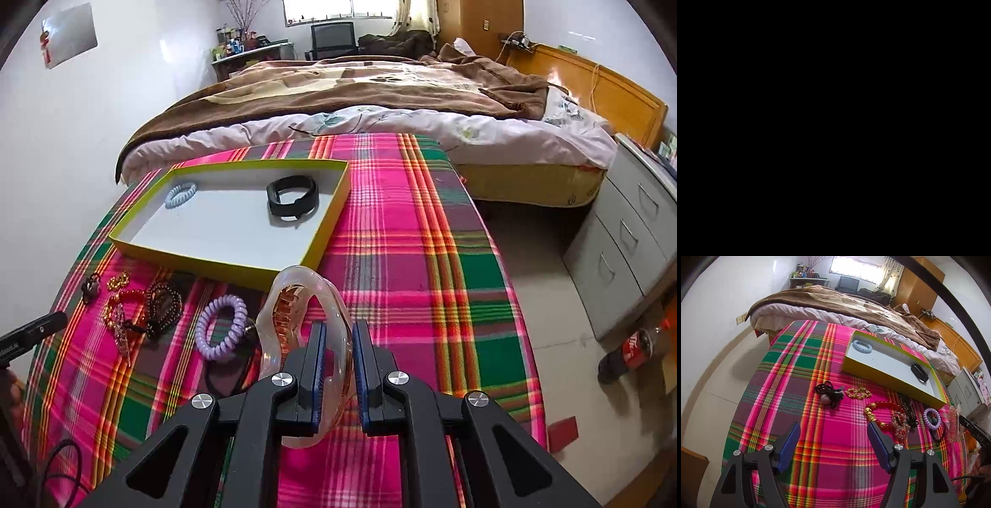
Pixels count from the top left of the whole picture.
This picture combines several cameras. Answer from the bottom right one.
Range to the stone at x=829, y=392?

roughly 6.6 inches

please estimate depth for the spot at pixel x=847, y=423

roughly 6.4 inches

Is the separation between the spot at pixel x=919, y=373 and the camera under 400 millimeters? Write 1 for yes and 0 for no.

1

